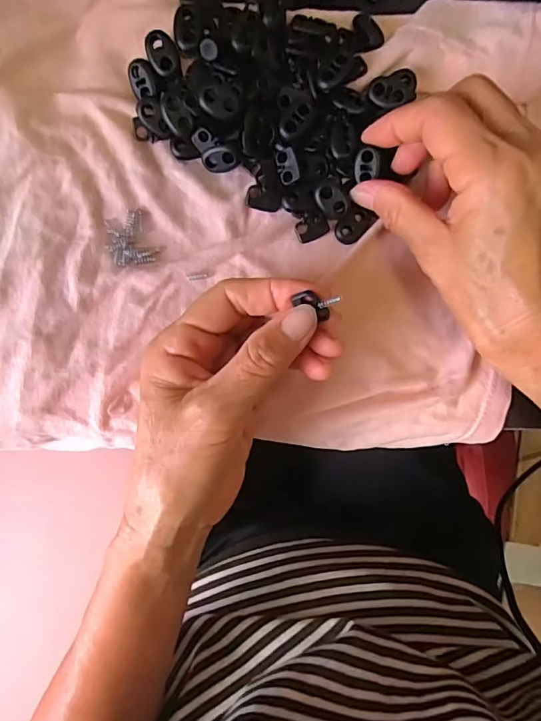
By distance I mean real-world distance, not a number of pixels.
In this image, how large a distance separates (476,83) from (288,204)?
9.9 cm

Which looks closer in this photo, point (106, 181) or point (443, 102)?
point (443, 102)

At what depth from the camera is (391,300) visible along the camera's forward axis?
0.834 feet

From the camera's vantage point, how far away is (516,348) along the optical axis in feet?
0.632

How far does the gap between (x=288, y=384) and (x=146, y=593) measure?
0.124 meters

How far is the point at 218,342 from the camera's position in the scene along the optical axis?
217 mm

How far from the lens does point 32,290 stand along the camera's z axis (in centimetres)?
24.2

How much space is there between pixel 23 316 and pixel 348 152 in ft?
0.623

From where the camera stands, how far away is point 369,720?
223mm

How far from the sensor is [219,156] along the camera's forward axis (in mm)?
249

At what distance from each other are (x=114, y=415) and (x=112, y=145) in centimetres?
14.4

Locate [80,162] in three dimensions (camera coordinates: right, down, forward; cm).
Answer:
(-10.1, -10.5, 24.7)

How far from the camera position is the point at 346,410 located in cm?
25.0

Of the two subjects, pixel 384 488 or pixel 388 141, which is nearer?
pixel 388 141

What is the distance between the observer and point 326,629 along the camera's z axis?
0.279 metres

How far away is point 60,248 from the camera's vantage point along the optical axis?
0.246 m

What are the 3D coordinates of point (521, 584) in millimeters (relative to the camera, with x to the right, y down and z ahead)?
(286, 256, 530)

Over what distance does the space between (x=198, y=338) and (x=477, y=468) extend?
53.0 cm

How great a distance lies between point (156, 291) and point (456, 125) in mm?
159

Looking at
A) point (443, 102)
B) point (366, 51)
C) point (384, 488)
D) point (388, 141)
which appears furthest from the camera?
point (384, 488)

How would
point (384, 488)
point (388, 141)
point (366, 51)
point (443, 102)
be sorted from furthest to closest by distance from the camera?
1. point (384, 488)
2. point (366, 51)
3. point (388, 141)
4. point (443, 102)

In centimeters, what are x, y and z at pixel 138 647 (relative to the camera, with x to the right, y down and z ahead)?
(-6.8, 14.9, 24.1)

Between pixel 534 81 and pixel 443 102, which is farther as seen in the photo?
pixel 534 81
